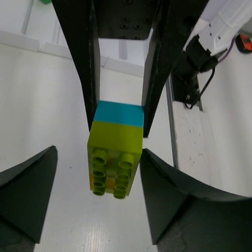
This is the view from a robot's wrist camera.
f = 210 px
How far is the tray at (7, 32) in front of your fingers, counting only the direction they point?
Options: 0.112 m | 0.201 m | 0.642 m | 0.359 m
0.359 m

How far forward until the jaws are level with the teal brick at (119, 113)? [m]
0.010 m.

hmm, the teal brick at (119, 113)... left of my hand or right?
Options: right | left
right

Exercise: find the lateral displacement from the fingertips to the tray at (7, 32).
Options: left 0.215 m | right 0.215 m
left 0.215 m

